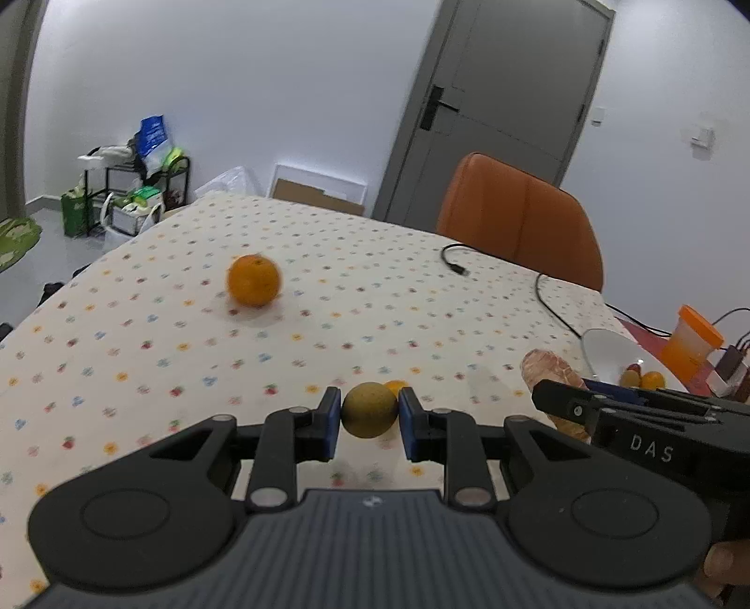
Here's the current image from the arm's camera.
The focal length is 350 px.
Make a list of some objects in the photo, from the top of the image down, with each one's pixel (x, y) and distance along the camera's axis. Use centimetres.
gray door: [513, 82]; 131.1 cm
blue plastic bag: [154, 144]; 130.1 cm
black metal rack: [181, 165]; 145.1 cm
cardboard box: [283, 189]; 156.3 cm
brown leather chair: [494, 207]; 62.2 cm
orange fruit: [253, 280]; 24.4 cm
white plate: [608, 353]; 32.3 cm
yellow fruit: [630, 378]; 29.4 cm
yellow fruit: [652, 380]; 28.0 cm
yellow fruit: [369, 409]; 13.5 cm

